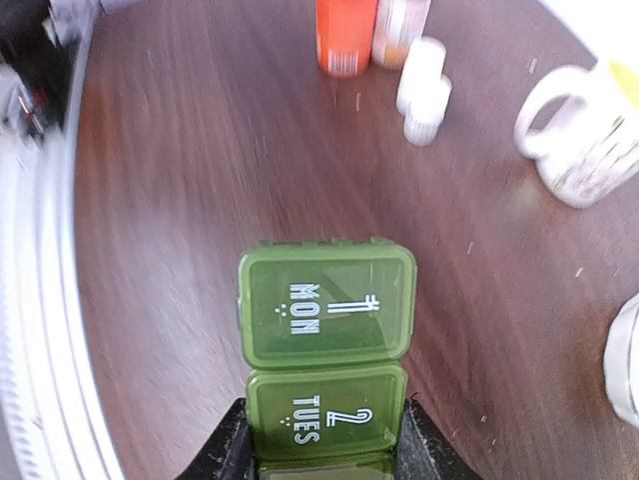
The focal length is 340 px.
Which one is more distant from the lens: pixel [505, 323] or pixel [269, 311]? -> Pixel [505, 323]
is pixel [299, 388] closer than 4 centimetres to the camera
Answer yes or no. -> No
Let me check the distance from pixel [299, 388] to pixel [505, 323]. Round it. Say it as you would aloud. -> Twenty-one centimetres
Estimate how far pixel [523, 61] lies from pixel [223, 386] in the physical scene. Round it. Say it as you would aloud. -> Forty-six centimetres
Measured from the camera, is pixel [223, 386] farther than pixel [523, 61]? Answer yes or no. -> No
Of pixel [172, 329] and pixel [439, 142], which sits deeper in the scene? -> Pixel [439, 142]
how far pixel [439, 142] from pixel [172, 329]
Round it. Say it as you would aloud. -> Twenty-seven centimetres
